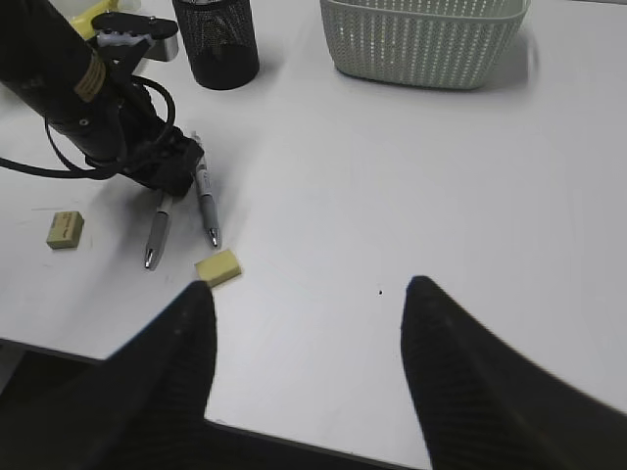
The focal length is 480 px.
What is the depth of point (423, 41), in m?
0.447
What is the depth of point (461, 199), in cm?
40.4
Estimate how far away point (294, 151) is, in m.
0.448
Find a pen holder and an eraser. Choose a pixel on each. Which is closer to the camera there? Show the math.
Pen holder: at (217, 26), depth ~ 45.8 cm
Eraser: at (218, 268), depth ~ 36.2 cm
Comparison: 36.2 < 45.8
Answer: eraser
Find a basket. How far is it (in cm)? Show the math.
Location: (418, 43)
Edges: (327, 44), (508, 44)
Span in the image = 508 - 327 = 181 px
Actual span ~ 17.0 cm
Distance = focal length * actual span / span in the image = 480 * 17.0 / 181 = 45.1 cm
